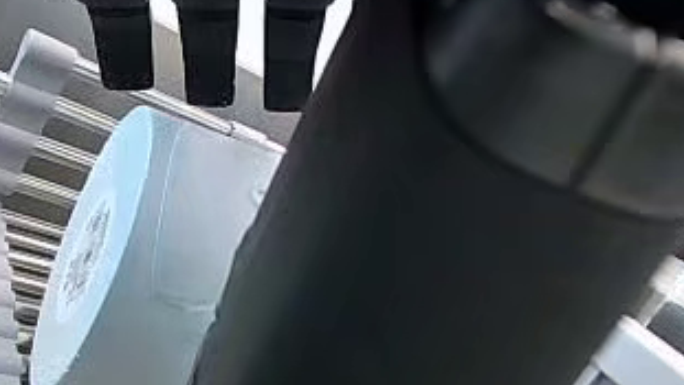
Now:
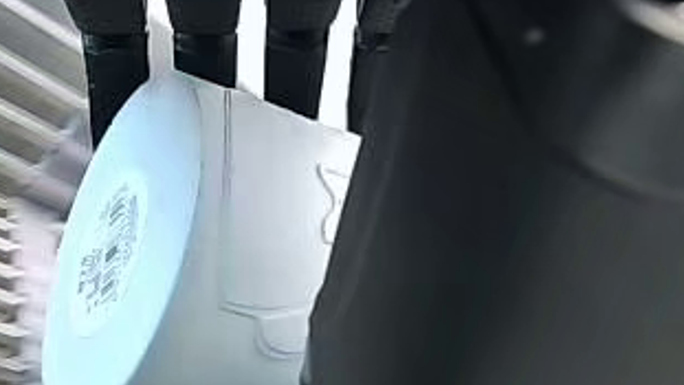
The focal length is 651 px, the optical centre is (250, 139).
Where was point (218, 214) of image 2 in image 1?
moved
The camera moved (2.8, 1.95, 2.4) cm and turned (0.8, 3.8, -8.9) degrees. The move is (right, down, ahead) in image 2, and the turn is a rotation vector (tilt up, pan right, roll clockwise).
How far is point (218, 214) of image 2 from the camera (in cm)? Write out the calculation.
Same point in image 1: it moved, so can't triangulate
Depth ≈ 9.8 cm
